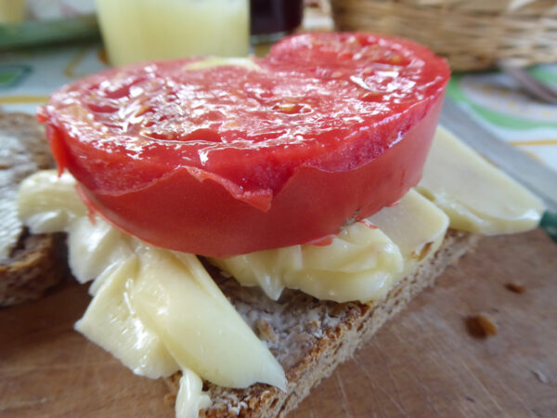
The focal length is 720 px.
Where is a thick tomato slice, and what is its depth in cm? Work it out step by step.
Pixel: (251, 139)
Edge pixels: (58, 164), (437, 117)
Size in the image = sqrt((437 - 58)^2 + (164 - 117)^2) = 382 px
Actual size: about 7.9 cm
Distance = focal length * actual size / size in the image = 720 * 7.9 / 382 = 14.9 cm
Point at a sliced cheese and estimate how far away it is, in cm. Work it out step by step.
Pixel: (149, 300)
Edge pixels: (21, 187), (283, 387)
Size in the image = sqrt((283 - 21)^2 + (387 - 187)^2) = 330 px
Actual size: about 7.1 cm
Distance = focal length * actual size / size in the image = 720 * 7.1 / 330 = 15.5 cm
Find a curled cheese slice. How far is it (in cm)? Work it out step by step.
Pixel: (350, 255)
Edge pixels: (242, 283), (445, 229)
Size in the image = sqrt((445 - 242)^2 + (283 - 229)^2) = 210 px
Actual size: about 4.6 cm
Distance = focal length * actual size / size in the image = 720 * 4.6 / 210 = 15.8 cm
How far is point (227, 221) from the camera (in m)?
0.14
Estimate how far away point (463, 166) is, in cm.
19.8
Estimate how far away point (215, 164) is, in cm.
13.6
